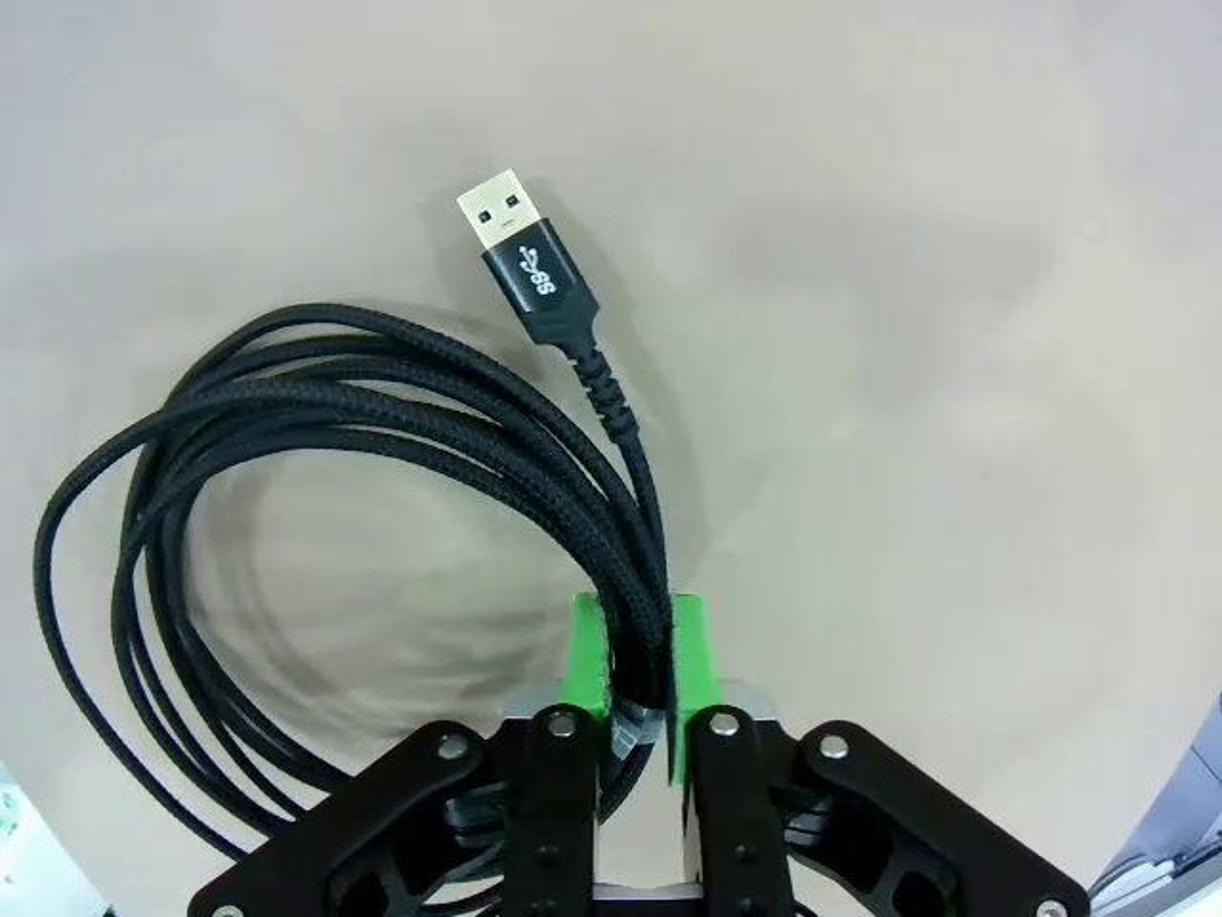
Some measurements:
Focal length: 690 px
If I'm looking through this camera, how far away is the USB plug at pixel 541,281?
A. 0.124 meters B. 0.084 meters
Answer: A
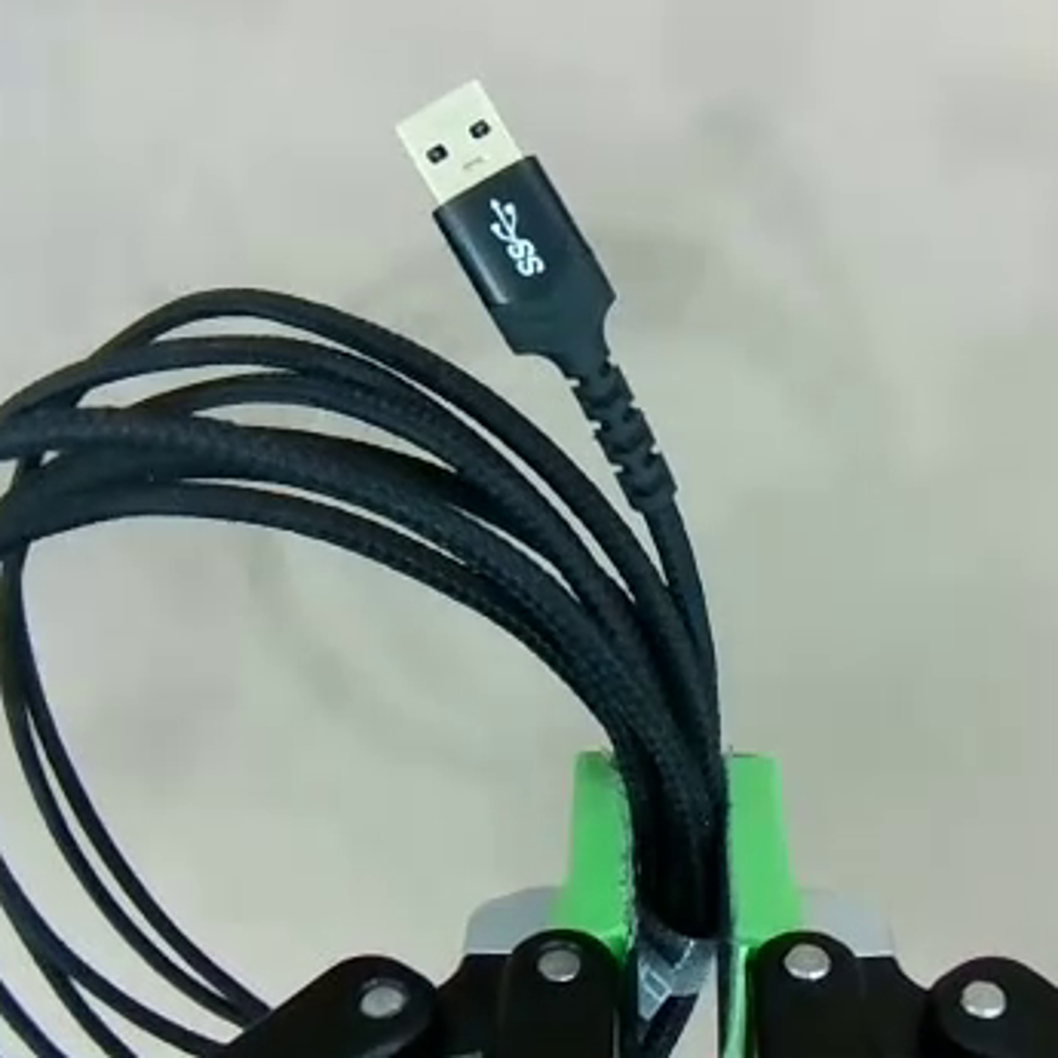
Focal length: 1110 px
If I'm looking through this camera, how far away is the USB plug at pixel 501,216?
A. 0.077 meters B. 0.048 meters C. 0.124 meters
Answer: C
